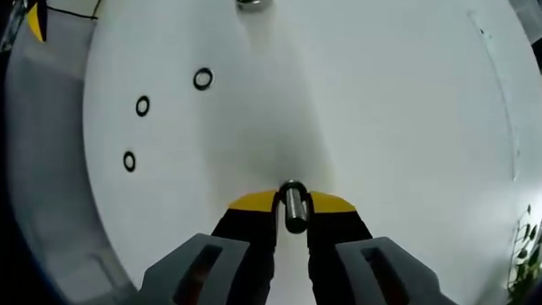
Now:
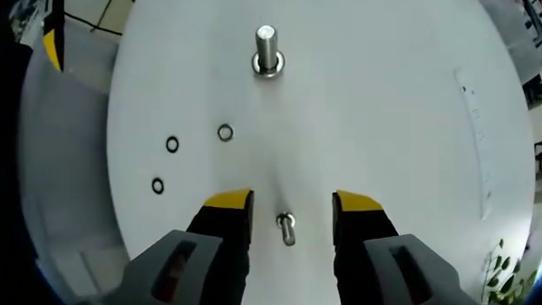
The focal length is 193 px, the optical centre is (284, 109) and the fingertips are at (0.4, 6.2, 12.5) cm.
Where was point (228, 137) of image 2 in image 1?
[207, 84]
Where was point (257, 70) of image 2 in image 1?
out of view
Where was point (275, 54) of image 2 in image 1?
out of view
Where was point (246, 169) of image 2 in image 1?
[232, 124]
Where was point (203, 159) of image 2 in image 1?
[178, 117]
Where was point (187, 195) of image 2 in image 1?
[162, 170]
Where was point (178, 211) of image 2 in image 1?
[154, 190]
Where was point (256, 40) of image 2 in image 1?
out of view
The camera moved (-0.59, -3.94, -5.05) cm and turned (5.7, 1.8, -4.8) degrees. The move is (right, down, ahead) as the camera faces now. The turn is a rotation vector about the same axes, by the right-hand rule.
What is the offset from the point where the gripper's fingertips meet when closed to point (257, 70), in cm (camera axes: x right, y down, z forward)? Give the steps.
Match in image 1: out of view, so can't triangulate
Estimated depth ≈ 19.9 cm
Right of the camera = (x - centre x) × depth / focal length = (257 - 284) × 19.9 / 193 = -2.8 cm
Down from the camera = (y - centre y) × depth / focal length = (70 - 109) × 19.9 / 193 = -4.0 cm
From the fingertips = (right, down, depth) - fingertips = (-2.8, -4.0, 19.9) - (0.4, 6.2, 12.5) = (-3.2, -10.2, 7.4) cm
Would the fingertips close on that exact spot? no
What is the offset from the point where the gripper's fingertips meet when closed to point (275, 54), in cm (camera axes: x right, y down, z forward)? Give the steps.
Match in image 1: out of view, so can't triangulate
Estimated depth ≈ 17.8 cm
Right of the camera ≈ -0.8 cm
Down from the camera ≈ -5.3 cm
From the fingertips = (right, down, depth) - fingertips = (-0.8, -5.3, 17.8) - (0.4, 6.2, 12.5) = (-1.2, -11.5, 5.3) cm
Would the fingertips close on that exact spot? no
